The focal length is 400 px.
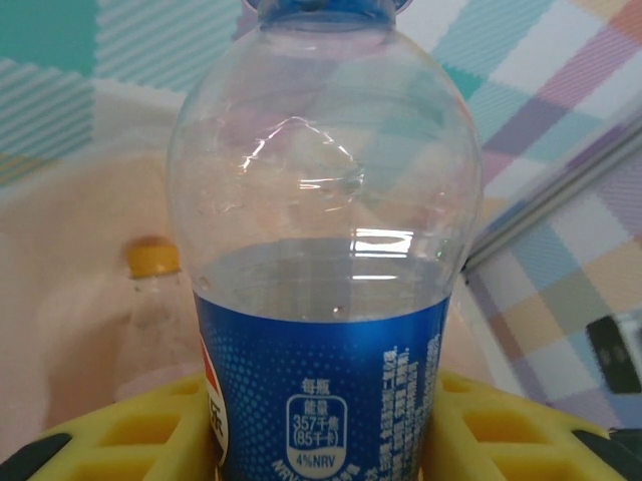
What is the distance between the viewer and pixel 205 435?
7.1 centimetres

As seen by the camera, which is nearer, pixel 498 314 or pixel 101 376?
pixel 101 376

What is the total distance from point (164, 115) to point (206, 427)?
308mm

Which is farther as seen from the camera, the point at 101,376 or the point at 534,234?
the point at 534,234

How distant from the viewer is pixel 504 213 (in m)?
0.71

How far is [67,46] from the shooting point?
0.849ft

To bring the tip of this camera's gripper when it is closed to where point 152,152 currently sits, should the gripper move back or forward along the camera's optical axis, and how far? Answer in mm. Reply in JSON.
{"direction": "forward", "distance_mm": 116}

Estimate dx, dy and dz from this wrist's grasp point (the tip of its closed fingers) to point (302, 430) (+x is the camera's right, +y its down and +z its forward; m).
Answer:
(-0.003, -0.008, -0.036)

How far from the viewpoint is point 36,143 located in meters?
0.31

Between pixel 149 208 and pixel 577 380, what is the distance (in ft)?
2.40

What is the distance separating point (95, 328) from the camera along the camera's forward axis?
24.0 cm

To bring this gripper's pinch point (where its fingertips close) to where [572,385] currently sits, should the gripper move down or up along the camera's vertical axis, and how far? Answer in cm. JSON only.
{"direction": "down", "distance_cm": 21.0}

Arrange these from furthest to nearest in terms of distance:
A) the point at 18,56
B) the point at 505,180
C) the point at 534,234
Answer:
1. the point at 534,234
2. the point at 505,180
3. the point at 18,56

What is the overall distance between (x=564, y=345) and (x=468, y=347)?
57.5 cm

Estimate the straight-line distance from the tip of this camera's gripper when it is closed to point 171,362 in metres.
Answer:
0.19

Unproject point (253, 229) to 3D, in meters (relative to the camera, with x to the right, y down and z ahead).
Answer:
(-0.010, -0.002, 0.062)

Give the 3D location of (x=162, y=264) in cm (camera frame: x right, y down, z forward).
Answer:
(-9.6, 1.4, 24.7)

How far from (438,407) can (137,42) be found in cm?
29.8

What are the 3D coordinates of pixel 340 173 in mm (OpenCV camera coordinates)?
(4, -11, 62)

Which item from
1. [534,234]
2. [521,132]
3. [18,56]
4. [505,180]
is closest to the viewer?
[18,56]

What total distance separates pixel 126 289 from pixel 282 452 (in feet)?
0.72

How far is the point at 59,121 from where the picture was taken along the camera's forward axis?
30.1 centimetres

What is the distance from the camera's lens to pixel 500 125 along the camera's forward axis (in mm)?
479

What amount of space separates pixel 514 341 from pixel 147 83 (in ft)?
2.46

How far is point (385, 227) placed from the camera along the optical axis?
6.1cm

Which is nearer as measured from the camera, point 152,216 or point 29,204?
point 29,204

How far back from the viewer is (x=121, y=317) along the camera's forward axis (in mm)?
247
